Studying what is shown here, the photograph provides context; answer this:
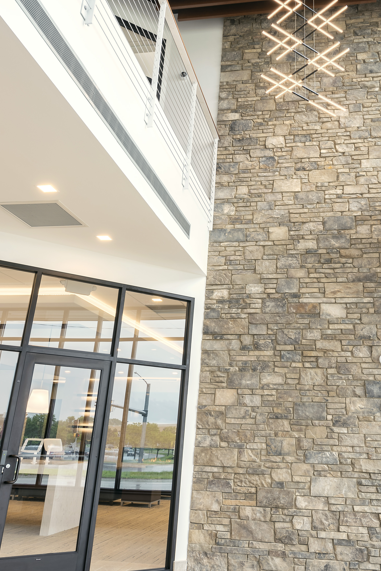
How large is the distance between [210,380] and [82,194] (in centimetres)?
337

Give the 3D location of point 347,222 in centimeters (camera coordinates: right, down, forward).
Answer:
(212, -86, 796)

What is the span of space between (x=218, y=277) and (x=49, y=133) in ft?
13.8

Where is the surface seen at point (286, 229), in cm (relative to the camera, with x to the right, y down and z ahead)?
(132, -78, 820)

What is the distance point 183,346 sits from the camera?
314 inches

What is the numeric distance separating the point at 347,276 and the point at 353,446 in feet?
6.66

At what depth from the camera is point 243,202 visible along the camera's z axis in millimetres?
8471

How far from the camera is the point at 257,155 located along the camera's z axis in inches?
339

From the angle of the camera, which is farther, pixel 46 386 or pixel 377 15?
pixel 377 15

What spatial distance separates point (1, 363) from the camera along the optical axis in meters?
6.58

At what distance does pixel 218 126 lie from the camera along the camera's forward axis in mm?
8940

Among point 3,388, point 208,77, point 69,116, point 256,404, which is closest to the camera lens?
point 69,116

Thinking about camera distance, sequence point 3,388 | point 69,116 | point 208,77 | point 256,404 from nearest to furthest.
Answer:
1. point 69,116
2. point 3,388
3. point 256,404
4. point 208,77

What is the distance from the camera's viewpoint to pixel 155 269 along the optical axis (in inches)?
308

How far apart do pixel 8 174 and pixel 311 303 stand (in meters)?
4.23

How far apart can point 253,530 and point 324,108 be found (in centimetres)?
552

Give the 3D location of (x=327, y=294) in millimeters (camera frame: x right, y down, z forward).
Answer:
(1771, 92, 7799)

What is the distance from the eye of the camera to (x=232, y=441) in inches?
303

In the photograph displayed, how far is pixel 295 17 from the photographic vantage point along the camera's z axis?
887 centimetres

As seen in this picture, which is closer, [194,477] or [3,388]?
[3,388]

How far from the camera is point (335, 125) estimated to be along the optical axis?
839 centimetres

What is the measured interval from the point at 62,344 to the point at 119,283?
999 millimetres
